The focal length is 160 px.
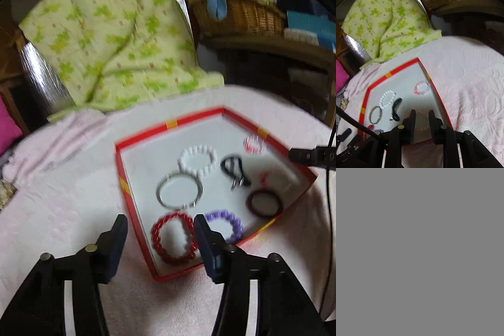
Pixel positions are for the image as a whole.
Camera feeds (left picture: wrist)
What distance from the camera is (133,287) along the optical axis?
139 millimetres

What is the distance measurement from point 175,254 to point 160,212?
2.43 inches

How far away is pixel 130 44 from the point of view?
63.2cm

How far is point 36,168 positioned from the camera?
0.40 metres

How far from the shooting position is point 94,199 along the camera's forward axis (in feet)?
0.82

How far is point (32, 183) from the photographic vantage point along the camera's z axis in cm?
35.8

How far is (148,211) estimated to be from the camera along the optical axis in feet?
0.67

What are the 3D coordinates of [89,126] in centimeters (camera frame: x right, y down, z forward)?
(-25.1, -13.7, 45.5)

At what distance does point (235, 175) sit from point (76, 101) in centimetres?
80.4

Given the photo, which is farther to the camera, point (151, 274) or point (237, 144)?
point (237, 144)

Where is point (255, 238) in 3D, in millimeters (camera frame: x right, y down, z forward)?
(105, 81, 153)

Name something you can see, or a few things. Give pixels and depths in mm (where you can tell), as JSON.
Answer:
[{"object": "wicker basket", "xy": [242, 15]}, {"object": "shiny silver panel", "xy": [38, 75]}, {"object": "dim wooden shelf", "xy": [275, 51]}, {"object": "light green quilt", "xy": [118, 51], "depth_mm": 629}]

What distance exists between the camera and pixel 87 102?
70.2 centimetres

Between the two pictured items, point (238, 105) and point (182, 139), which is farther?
point (238, 105)

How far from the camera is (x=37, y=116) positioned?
0.68 m

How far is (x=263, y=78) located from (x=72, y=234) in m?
1.11

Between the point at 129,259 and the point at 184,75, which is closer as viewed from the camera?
the point at 129,259

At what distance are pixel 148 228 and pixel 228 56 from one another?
1129mm
